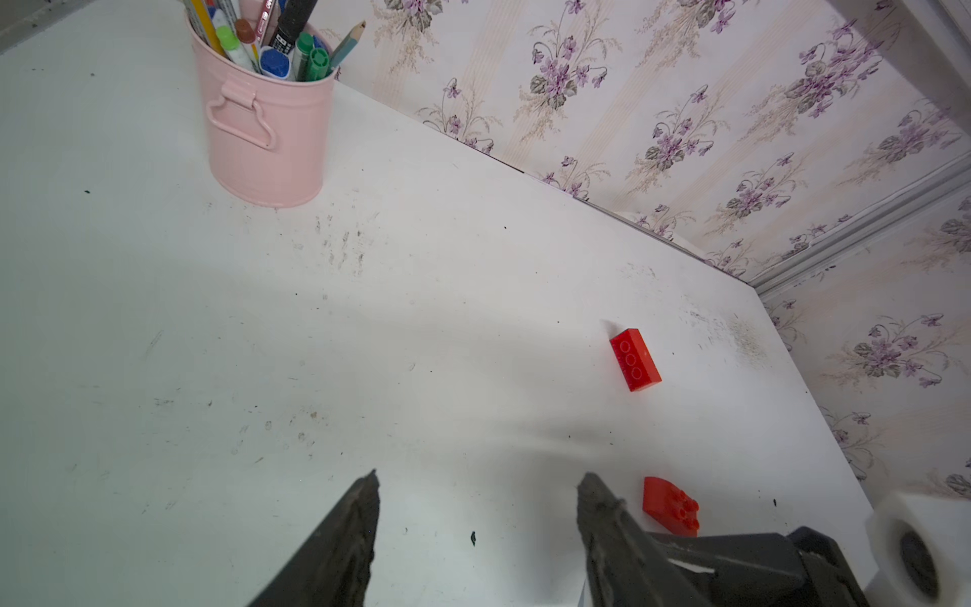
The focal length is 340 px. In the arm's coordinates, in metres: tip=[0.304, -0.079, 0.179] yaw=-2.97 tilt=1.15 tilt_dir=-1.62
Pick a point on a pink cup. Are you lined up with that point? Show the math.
Pink cup: pixel (268, 117)
Going straight down, the gripper lands at: (361, 534)
Gap right in the image: about -0.128 m
Gap up in the image: about 0.230 m
Image right, in the arm's axes = (cos(yaw), sin(yaw)) = (cos(-2.97), sin(-2.97)) = (-0.985, -0.171)
Image up, in the arm's axes = (-sin(yaw), cos(yaw)) = (0.171, -0.985)
Move = gap right * image right + gap up * image up = -0.128 * (-0.985, -0.171) + 0.230 * (0.171, -0.985) = (0.165, -0.205) m
Target = tip + move = (0.304, -0.079) + (0.165, -0.205) = (0.469, -0.284) m
Distance to move = sqrt(0.165^2 + (-0.205)^2) = 0.263 m
Lined up (within 0.02 m)? 0.263 >= 0.02, so no
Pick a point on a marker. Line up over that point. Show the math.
Marker: pixel (291, 24)
Going straight down, the gripper lands at: (361, 534)
Gap right in the image: about -0.135 m
Gap up in the image: about 0.299 m
Image right, in the arm's axes = (cos(yaw), sin(yaw)) = (cos(-2.97), sin(-2.97)) = (-0.985, -0.171)
Image up, in the arm's axes = (-sin(yaw), cos(yaw)) = (0.171, -0.985)
Move = gap right * image right + gap up * image up = -0.135 * (-0.985, -0.171) + 0.299 * (0.171, -0.985) = (0.184, -0.271) m
Target = tip + move = (0.304, -0.079) + (0.184, -0.271) = (0.488, -0.350) m
Distance to move = sqrt(0.184^2 + (-0.271)^2) = 0.328 m
Lined up already (within 0.02 m)? 0.328 >= 0.02, so no
